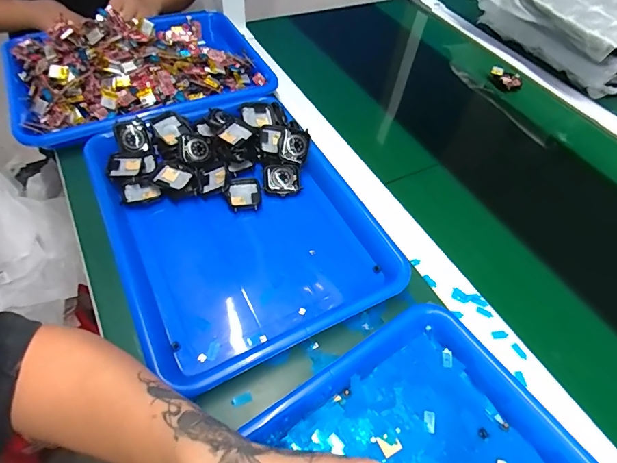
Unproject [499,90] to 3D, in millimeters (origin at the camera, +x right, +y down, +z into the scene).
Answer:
(317, -234, 638)

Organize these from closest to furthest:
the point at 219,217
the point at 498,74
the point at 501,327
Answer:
the point at 501,327
the point at 219,217
the point at 498,74

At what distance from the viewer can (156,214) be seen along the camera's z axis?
42.6 centimetres

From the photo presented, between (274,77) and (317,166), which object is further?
(274,77)

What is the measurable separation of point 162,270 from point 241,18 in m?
0.480

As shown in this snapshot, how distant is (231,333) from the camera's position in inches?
13.60

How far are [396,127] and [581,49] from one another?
495mm

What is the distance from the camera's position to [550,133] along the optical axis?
26.71 inches

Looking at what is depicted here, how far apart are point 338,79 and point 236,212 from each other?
64.7 centimetres

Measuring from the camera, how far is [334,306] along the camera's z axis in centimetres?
35.7

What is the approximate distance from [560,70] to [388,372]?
63.0cm

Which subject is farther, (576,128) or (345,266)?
(576,128)

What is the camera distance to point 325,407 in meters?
0.312

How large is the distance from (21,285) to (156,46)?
0.387m

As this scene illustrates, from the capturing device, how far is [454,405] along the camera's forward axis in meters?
0.321

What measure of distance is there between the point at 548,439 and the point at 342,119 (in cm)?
88.2

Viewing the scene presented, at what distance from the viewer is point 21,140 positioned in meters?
0.445

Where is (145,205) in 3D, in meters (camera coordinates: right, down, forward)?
(-0.180, -0.029, 0.425)

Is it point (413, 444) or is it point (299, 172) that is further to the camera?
point (299, 172)

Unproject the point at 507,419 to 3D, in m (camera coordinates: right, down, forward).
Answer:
(0.164, 0.155, 0.317)

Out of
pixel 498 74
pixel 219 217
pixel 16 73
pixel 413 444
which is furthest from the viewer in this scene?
pixel 498 74

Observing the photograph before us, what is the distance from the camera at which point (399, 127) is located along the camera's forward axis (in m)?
1.059

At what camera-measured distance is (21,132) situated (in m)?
0.437
